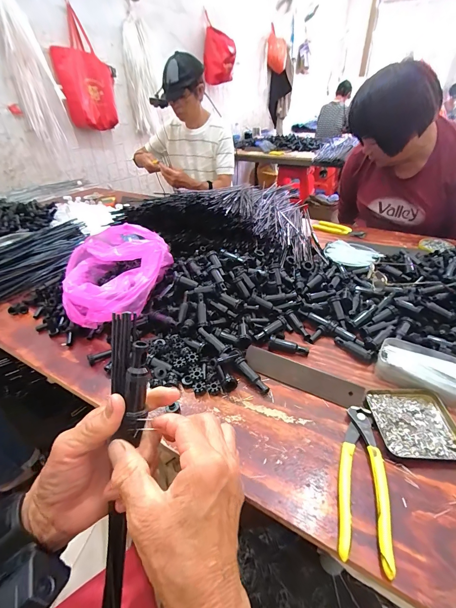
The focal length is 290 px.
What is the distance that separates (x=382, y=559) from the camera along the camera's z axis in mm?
263

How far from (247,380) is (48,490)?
10.91 inches

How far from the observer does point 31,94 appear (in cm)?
123.7

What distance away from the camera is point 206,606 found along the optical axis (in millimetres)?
166

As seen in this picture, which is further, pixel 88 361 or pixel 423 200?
pixel 423 200

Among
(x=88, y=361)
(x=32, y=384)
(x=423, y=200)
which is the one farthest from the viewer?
(x=32, y=384)

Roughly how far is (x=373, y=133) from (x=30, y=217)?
1.100 m

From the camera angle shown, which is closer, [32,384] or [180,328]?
[180,328]

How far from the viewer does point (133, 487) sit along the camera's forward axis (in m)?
0.197

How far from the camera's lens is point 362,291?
1.901 ft

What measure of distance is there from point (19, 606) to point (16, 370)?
1.189 meters

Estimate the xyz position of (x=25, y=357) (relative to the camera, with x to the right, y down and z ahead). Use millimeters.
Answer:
(-345, 91, 496)

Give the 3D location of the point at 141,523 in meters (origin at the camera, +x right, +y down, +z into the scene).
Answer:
(-0.054, 0.138, 0.183)

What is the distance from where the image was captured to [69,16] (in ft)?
3.899

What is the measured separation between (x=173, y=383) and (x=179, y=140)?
140.8cm

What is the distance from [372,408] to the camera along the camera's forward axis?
387 millimetres

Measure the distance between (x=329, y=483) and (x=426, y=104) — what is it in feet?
2.961

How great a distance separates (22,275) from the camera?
2.176 ft

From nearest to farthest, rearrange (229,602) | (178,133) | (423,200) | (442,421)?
(229,602) < (442,421) < (423,200) < (178,133)

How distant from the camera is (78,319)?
1.696 feet

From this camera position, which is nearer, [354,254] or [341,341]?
[341,341]

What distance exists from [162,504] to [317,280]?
0.499 meters

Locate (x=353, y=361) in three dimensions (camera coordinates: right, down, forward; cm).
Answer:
(20.4, 9.4, 47.1)
